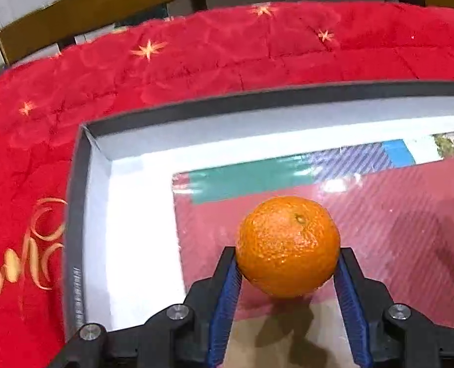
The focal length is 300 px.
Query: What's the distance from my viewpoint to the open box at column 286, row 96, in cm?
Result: 17.1 cm.
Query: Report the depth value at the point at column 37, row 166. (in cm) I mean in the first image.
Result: 20.5 cm.
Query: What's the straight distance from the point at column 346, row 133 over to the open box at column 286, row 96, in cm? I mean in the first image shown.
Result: 5.1 cm.
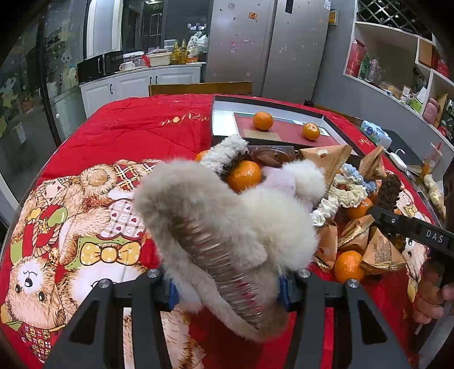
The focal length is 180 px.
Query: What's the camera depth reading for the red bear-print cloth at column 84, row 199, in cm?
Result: 17.4 cm.
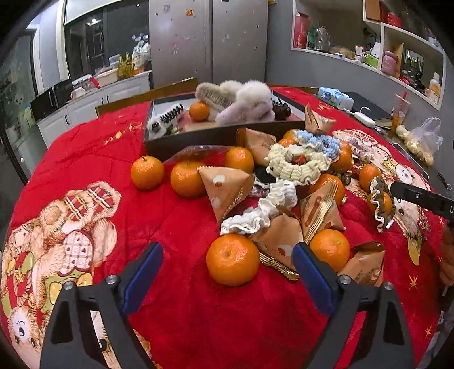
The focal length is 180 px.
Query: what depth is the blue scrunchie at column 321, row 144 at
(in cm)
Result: 16.8 cm.
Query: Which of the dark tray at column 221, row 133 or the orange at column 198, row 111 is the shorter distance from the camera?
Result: The dark tray.
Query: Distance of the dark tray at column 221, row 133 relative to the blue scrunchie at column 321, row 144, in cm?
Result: 12.6 cm.
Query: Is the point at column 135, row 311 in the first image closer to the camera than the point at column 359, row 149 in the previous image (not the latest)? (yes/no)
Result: Yes.
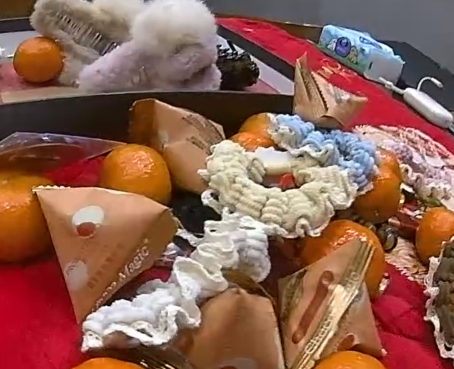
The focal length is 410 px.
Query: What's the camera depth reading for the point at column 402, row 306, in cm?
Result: 19.8 cm.
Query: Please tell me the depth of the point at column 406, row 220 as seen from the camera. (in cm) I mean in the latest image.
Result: 26.4 cm.
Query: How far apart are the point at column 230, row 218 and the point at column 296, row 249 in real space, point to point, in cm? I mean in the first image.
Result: 7.0 cm.
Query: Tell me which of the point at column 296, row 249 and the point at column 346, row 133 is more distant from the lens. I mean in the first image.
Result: The point at column 346, row 133.
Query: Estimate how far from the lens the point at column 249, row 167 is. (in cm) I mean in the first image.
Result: 18.0 cm.
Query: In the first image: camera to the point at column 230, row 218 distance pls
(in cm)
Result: 16.5 cm.
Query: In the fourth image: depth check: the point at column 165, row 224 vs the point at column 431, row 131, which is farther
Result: The point at column 431, row 131.
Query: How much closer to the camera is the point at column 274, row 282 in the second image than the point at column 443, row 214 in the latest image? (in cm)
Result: 16.5 cm.
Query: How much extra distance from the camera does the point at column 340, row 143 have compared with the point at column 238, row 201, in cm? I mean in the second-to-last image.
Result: 4.2 cm.
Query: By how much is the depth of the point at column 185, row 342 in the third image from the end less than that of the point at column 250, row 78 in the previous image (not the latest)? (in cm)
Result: 110.2 cm.
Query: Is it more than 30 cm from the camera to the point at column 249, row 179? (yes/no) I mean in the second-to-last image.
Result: No.
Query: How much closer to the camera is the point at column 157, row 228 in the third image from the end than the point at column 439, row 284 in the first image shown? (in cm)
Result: 7.1 cm.
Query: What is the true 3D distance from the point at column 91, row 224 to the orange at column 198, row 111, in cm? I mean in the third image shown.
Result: 25.0 cm.
